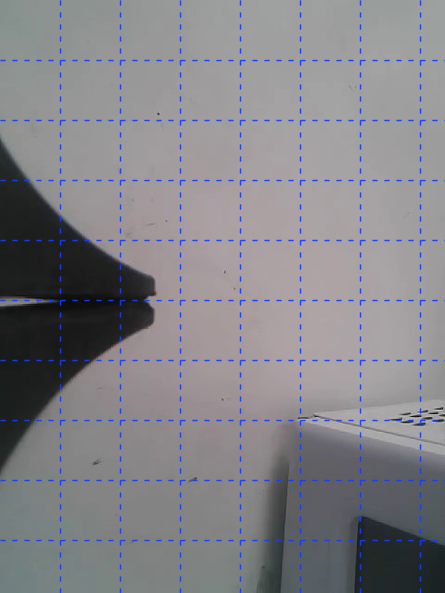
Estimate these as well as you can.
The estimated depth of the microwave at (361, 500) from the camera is 0.308 m.
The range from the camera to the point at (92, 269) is 0.085 m.
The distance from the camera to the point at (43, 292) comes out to 0.071 m.
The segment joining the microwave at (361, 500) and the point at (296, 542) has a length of 0.070 m.
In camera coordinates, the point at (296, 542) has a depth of 0.342 m.
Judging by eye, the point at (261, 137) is 0.360 m from the camera.
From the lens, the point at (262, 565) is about 0.364 m away.
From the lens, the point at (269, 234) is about 0.367 m away.
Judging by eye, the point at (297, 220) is 0.394 m from the camera.
